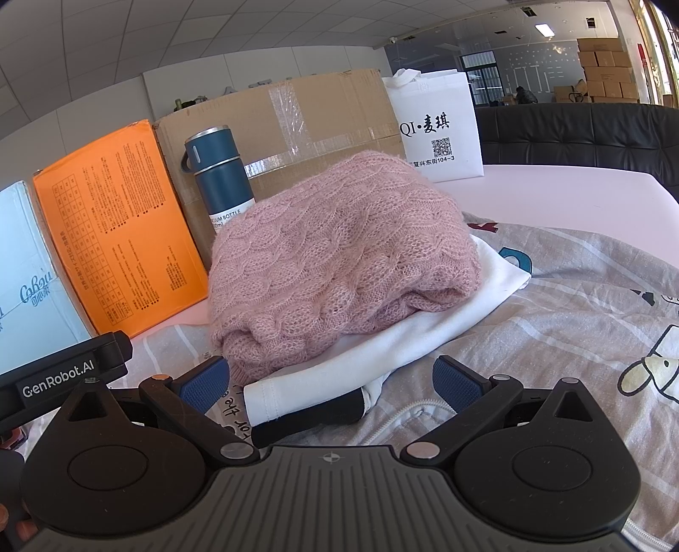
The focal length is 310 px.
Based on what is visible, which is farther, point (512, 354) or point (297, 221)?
point (297, 221)

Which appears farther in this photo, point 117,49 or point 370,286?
point 117,49

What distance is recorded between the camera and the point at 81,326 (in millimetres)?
313

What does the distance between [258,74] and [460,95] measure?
4.284m

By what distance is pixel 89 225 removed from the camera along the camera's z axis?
0.337m

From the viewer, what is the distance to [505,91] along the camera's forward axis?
5.030 meters

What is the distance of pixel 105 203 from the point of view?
343 millimetres

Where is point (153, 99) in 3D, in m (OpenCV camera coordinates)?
(-2.145, -2.252, 2.973)

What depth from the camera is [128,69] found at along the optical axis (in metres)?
2.498

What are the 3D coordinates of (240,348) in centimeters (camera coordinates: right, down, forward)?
(-5.4, 4.0, 18.7)

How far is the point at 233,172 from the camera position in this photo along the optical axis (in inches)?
14.16

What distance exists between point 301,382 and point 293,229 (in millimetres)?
116

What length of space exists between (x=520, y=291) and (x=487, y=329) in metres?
0.073

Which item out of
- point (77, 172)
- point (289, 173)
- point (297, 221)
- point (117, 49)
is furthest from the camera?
point (117, 49)

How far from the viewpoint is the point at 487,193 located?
527 mm

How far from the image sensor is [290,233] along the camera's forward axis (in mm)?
232

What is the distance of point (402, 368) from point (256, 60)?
15.951 feet

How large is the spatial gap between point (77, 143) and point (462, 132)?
3.970m

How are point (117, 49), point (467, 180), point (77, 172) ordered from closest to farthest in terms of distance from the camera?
point (77, 172)
point (467, 180)
point (117, 49)

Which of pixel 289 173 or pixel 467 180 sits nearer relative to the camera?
pixel 289 173

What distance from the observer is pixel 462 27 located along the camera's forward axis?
383.2cm

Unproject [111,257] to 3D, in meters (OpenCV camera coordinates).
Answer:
(-0.299, -0.035, 0.364)

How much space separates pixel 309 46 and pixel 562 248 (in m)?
5.424
